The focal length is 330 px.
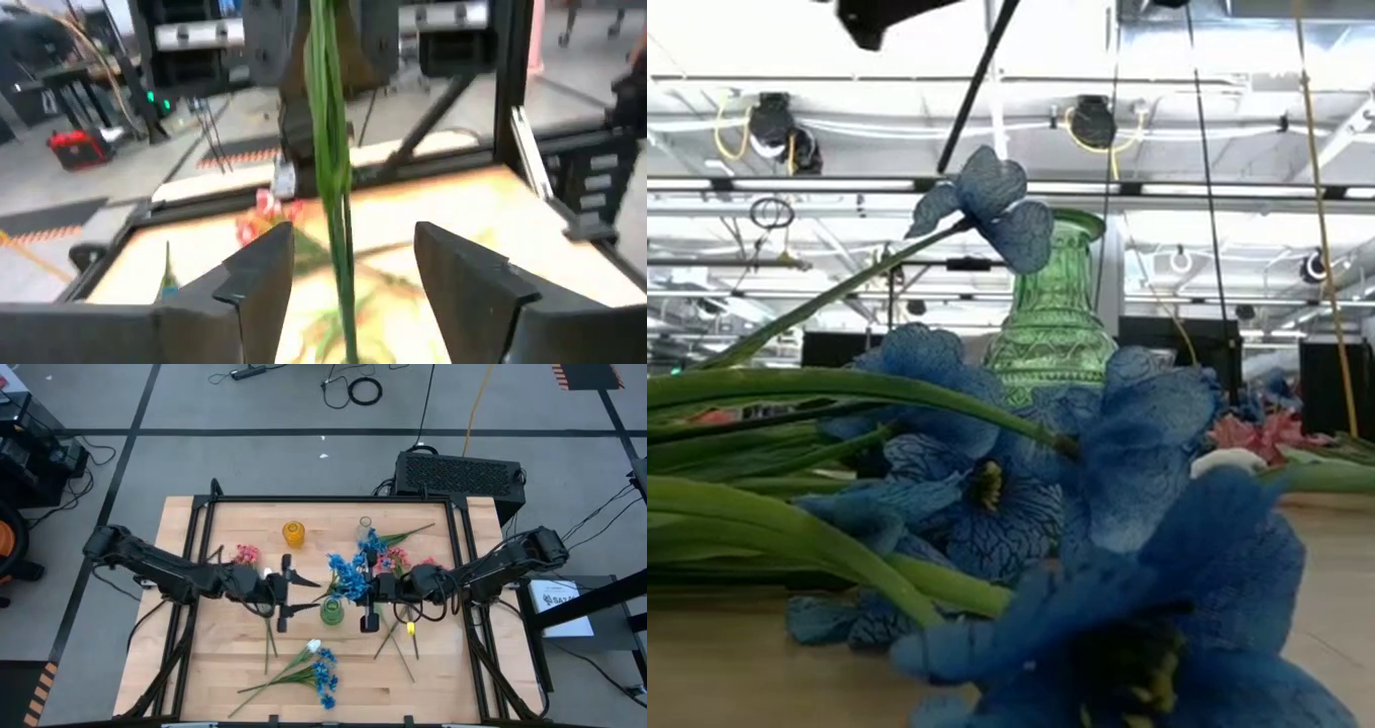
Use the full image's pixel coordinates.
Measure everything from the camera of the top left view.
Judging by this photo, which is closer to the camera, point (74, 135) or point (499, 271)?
point (499, 271)

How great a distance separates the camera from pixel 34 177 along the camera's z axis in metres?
3.760

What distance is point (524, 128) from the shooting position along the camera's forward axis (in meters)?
0.541

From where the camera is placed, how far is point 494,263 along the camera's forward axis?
0.075 meters

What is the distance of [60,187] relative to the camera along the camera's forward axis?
336.1cm

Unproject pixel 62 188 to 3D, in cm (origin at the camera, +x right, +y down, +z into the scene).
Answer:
(-270.6, 3.6, 332.3)

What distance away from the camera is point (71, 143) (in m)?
3.589

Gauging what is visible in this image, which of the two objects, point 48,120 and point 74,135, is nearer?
point 74,135

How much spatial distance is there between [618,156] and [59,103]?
485.0 centimetres

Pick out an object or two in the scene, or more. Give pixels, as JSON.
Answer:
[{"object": "green stem", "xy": [332, 152]}]

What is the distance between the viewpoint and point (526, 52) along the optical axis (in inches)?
19.84

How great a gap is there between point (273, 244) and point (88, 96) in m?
5.041

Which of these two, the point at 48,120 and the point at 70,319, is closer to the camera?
the point at 70,319

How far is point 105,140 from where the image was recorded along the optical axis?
378.3 centimetres

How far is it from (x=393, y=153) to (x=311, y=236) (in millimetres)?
231

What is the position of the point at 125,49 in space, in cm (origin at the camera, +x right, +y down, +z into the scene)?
(-253.0, -171.0, 407.8)

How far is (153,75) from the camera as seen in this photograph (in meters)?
0.166

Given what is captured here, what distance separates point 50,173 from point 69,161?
364 millimetres
